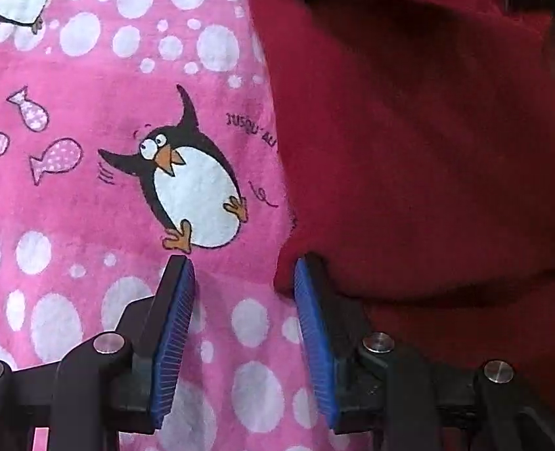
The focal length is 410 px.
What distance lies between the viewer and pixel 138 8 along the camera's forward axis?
5.79 inches

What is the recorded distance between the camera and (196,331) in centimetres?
12.0

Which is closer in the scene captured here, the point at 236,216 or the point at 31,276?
the point at 31,276

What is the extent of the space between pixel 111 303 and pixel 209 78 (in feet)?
0.302

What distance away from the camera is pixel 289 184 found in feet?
0.459

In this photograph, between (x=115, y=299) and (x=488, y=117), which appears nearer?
(x=115, y=299)

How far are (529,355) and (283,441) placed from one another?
90mm

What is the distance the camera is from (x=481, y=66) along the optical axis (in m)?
0.138

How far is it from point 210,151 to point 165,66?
0.041 meters

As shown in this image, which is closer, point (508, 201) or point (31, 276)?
point (31, 276)

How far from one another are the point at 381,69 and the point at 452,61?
30 millimetres

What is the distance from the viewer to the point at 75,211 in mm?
120

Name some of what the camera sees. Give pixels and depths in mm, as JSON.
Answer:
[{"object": "red garment", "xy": [417, 143], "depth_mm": 135}]

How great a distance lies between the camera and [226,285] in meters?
0.127

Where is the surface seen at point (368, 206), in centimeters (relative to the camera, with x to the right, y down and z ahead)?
(3.0, -0.6, 13.0)

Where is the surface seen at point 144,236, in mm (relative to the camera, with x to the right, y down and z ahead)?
(-42, 4, 125)

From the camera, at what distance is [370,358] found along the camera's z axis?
0.255 feet

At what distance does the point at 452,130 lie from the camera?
5.32 inches
